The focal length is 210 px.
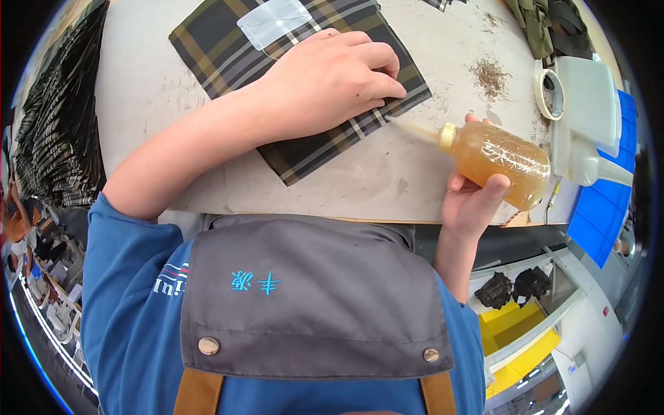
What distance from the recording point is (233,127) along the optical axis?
134 mm

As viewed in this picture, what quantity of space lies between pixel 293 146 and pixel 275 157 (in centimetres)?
2.3

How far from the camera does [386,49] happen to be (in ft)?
0.446

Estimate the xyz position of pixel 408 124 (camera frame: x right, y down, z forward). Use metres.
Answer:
(0.093, -0.087, 0.214)

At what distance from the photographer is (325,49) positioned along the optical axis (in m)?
0.131

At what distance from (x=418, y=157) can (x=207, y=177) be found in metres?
0.251

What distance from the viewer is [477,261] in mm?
1816

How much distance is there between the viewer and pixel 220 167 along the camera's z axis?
223 mm

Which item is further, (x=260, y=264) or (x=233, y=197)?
(x=233, y=197)

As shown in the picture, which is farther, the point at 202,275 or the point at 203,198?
the point at 203,198

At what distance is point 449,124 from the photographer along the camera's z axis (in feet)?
0.547

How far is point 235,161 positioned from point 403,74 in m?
0.209

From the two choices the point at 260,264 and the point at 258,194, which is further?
the point at 258,194

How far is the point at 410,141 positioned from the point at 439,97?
68 millimetres

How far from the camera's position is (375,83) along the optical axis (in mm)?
142

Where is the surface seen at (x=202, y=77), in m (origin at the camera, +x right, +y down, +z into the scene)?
(-0.135, -0.139, 0.177)

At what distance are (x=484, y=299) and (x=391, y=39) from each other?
1852 mm

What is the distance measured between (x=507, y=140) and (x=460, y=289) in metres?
0.223

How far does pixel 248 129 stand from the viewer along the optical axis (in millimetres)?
139

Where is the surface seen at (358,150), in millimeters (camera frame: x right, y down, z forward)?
(37, -56, 225)

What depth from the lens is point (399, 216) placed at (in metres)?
0.260
